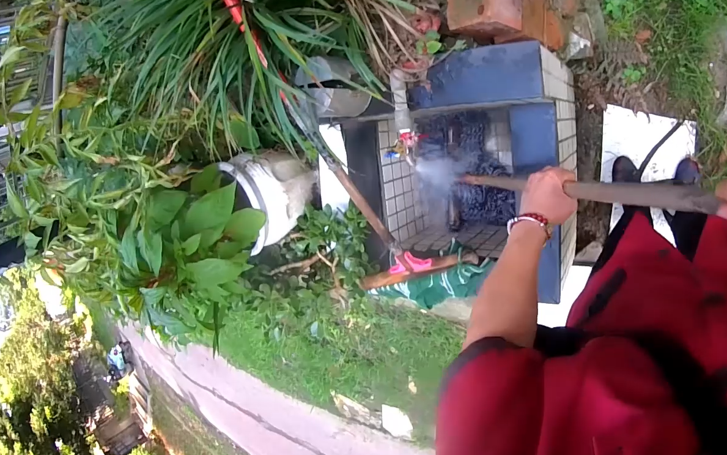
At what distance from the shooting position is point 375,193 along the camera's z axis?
1151 millimetres

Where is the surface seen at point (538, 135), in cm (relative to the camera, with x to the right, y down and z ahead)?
(39.3, -21.0, 77.3)

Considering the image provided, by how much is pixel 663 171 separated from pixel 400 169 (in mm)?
933

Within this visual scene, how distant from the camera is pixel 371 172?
1.15 m

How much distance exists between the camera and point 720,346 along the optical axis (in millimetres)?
155

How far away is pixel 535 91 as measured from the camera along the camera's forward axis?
0.62 m

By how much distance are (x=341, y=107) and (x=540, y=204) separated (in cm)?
49.3

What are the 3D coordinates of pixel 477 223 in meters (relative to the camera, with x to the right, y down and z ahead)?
(0.385, -0.012, 1.235)

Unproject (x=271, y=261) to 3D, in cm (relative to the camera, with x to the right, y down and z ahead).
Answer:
(-31.2, 11.3, 123.6)

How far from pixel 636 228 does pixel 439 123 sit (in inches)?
32.71

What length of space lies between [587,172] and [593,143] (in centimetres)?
10.5

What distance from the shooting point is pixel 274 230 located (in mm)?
1085

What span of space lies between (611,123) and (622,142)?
0.263 feet

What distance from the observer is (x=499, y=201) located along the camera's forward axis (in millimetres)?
1209

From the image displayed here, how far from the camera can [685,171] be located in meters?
0.95

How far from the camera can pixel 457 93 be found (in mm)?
721

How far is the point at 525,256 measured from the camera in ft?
1.42

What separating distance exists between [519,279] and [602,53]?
0.87 m
